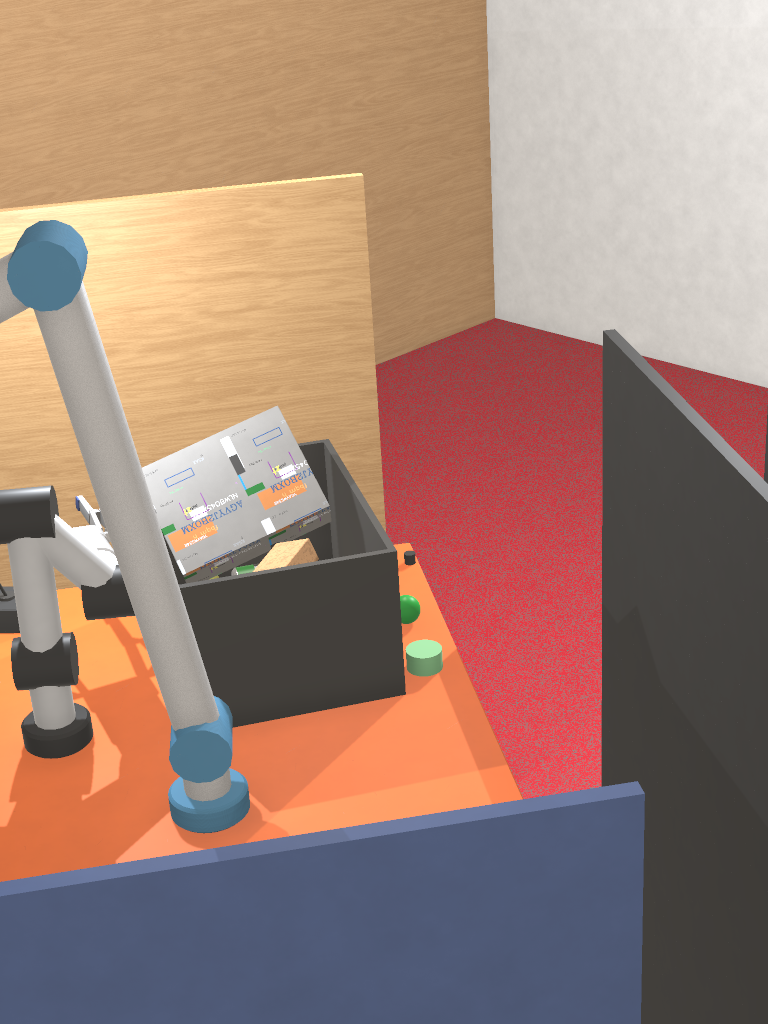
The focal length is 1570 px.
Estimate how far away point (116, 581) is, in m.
2.003
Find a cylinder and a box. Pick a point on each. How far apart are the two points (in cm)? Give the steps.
Cylinder: pixel (424, 658), depth ≈ 216.9 cm
Box: pixel (235, 496), depth ≈ 219.6 cm
Difference in the image plane ≈ 34.5 cm
Depth difference = 219.6 - 216.9 = 2.7 cm
Straight-line distance = √(difference in the image plane² + depth difference²) = √(34.5² + 2.7²) = 34.6 cm
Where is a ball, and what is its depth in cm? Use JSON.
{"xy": [409, 609], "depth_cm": 229.1}
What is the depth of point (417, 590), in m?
2.407
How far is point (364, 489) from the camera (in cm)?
285.0
